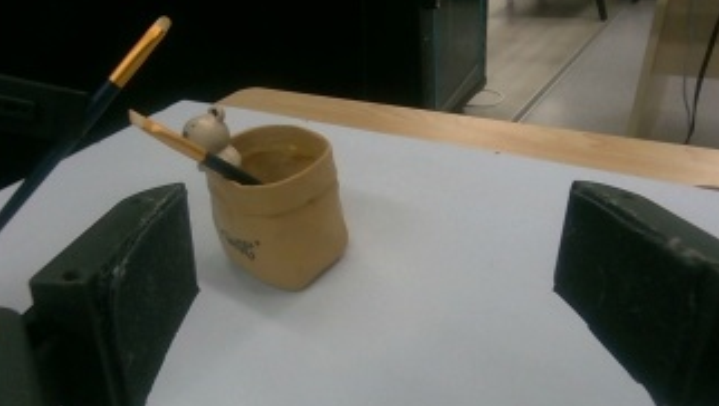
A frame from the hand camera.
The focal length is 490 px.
Out of the surface at <512, 79> and the tan cup located at <284, 217>, which one is the farther away? Answer in a sentence.
Answer:
From the camera's viewpoint, the farther of the surface at <512, 79> and the tan cup located at <284, 217> is the surface at <512, 79>.
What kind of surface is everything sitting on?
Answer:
A white tabletop with a wooden edge
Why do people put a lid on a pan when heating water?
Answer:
To trap heat so it boils faster
What's the depth of the surface at <463, 188> in this frame, in mm? A rough figure will do. Answer in a sentence.
Answer:
The estimated depth of the surface at <463, 188> from the camera is 366 millimetres.
The surface at <224, 63> nearer to the lens than the surface at <586, 117>? Answer yes or no.
Answer:
Yes.
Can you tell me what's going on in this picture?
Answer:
A tan, sack-shaped pot with a small bear figure on its rim holds a paintbrush on a white table, with another brush at the left and dark gripper jaws on both sides.
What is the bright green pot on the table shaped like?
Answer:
The pot is tan, not green, and looks like a little sack.
